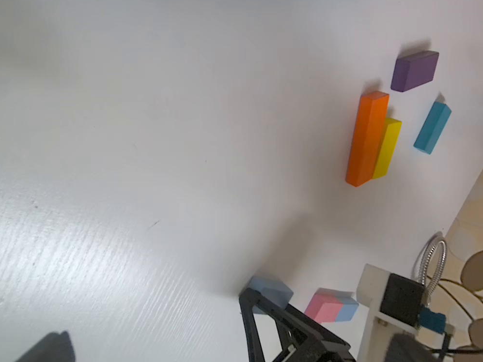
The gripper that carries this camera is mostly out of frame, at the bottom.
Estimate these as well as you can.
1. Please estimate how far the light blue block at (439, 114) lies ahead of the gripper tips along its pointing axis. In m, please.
0.33 meters
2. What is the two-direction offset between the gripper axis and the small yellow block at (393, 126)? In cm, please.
Right 17 centimeters, down 3 centimeters
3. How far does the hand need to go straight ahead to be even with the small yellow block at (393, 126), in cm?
26 centimeters
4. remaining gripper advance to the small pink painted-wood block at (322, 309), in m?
0.22 meters
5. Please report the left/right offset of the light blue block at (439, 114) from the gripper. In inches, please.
Right 10 inches
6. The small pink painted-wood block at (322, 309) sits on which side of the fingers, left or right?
Right
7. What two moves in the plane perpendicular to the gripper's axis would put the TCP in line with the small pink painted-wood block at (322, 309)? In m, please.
Right 0.11 meters, down 0.24 meters
